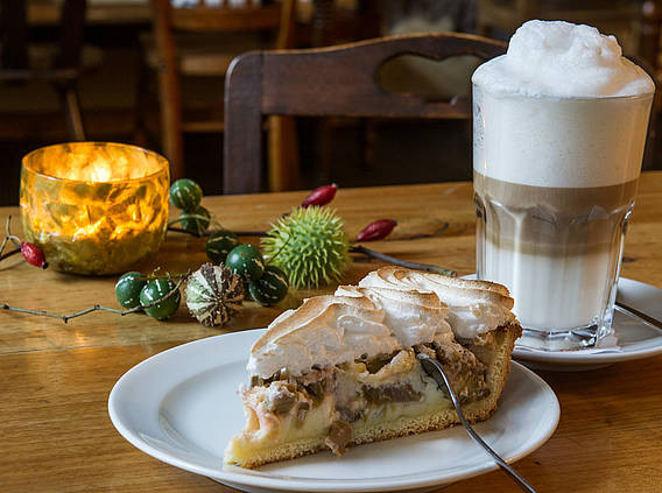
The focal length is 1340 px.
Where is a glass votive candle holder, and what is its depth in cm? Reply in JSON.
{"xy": [94, 205], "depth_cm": 78.1}
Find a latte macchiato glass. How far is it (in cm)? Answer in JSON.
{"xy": [555, 204], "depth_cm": 68.1}
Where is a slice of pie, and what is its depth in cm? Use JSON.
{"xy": [374, 365], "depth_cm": 61.4}
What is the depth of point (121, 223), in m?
0.786
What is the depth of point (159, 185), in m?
0.802
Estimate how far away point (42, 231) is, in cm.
78.9
